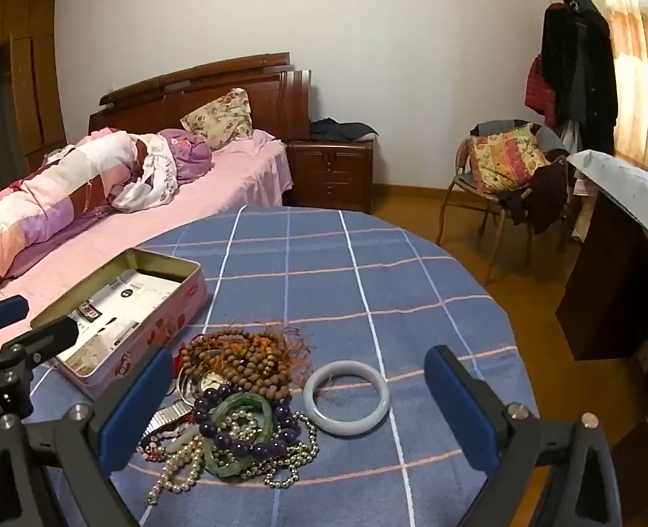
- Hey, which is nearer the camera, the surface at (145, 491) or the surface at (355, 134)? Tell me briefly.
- The surface at (145, 491), it seems.
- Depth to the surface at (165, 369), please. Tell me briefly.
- That's 92 mm.
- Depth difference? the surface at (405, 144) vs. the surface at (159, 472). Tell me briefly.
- Roughly 1864 mm.
